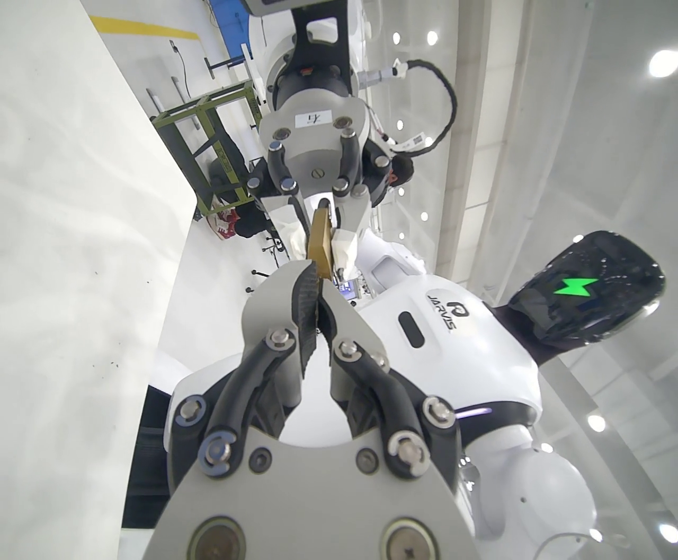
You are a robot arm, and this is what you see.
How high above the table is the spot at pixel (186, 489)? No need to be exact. roughly 25 cm
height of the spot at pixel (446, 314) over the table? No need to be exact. roughly 45 cm
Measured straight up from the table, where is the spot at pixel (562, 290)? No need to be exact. roughly 68 cm
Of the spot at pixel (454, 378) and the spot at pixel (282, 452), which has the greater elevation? the spot at pixel (454, 378)
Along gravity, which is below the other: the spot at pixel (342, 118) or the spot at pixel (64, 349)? the spot at pixel (64, 349)
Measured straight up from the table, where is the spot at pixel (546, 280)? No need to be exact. roughly 67 cm
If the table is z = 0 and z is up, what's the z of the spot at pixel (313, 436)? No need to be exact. roughly 20 cm
